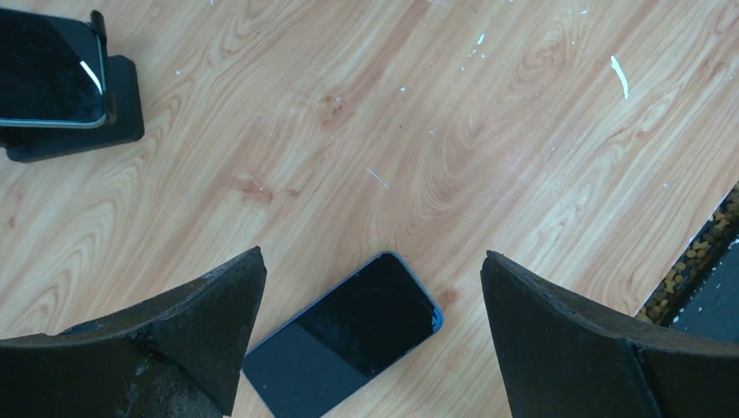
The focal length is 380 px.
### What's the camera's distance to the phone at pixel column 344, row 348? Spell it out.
twenty-eight centimetres

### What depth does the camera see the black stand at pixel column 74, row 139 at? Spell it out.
thirty centimetres

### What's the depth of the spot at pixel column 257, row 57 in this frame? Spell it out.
thirty centimetres

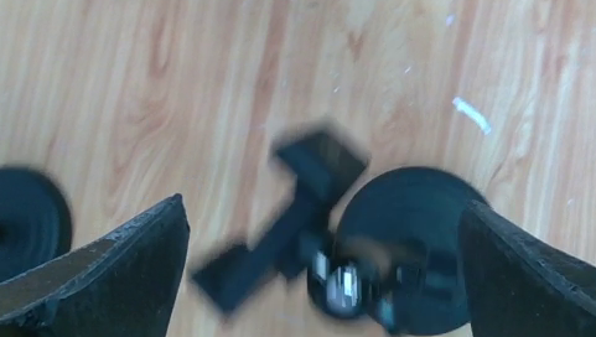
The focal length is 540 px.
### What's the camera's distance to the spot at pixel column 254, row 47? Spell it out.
forty-two centimetres

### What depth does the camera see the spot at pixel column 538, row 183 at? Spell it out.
thirty-five centimetres

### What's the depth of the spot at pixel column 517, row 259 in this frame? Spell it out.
ten centimetres

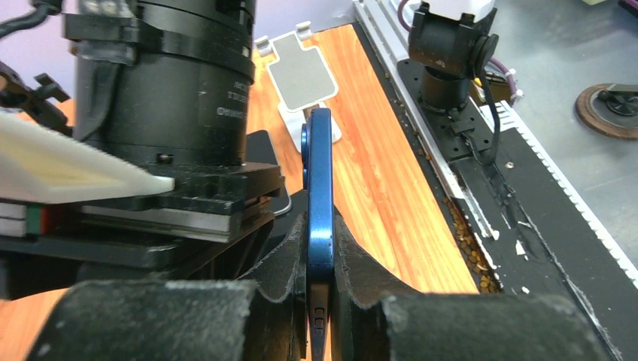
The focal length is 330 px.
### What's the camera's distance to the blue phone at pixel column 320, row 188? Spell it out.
ten centimetres

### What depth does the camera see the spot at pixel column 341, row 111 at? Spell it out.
forty-nine centimetres

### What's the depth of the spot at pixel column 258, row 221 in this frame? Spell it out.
fourteen centimetres

